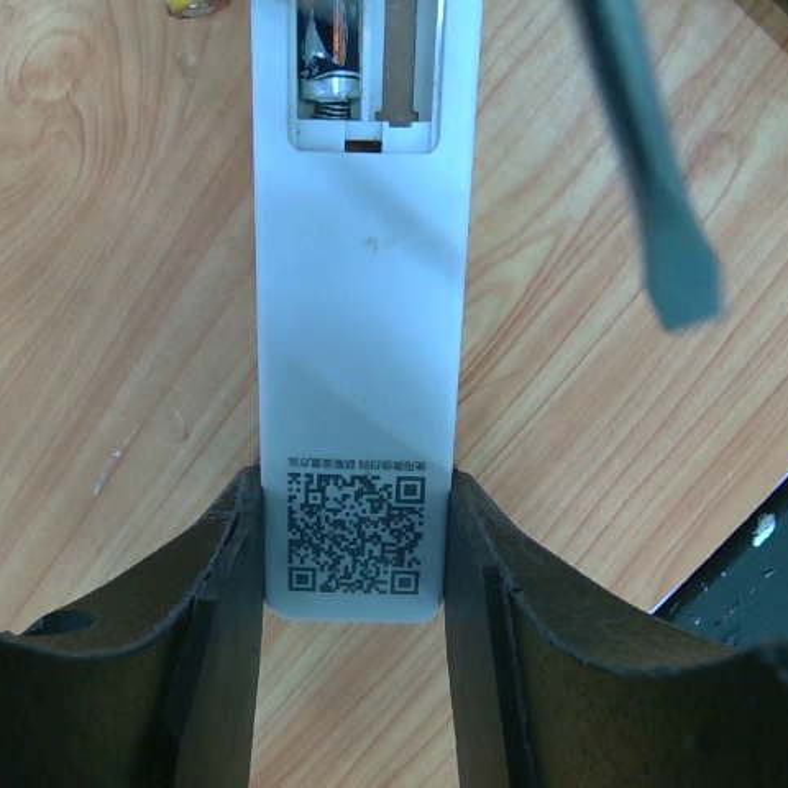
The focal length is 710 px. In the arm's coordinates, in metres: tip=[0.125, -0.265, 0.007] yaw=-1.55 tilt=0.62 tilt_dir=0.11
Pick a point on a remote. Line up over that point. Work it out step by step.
Remote: pixel (363, 329)
Going straight down, the gripper lands at: (359, 483)
Gap right in the image ~ 0.002 m
Gap up in the image ~ 0.036 m
Image right, in the arm's axes = (cos(yaw), sin(yaw)) = (cos(-1.55), sin(-1.55)) = (0.021, -1.000)
Image up, in the arm's axes = (-sin(yaw), cos(yaw)) = (1.000, 0.021)
Move = gap right * image right + gap up * image up = 0.002 * (0.021, -1.000) + 0.036 * (1.000, 0.021) = (0.036, -0.001) m
Target = tip + move = (0.125, -0.265) + (0.036, -0.001) = (0.161, -0.266) m
Length of the move = sqrt(0.036**2 + (-0.001)**2) = 0.036 m
Lined up already (within 0.02 m)? 0.036 >= 0.02, so no
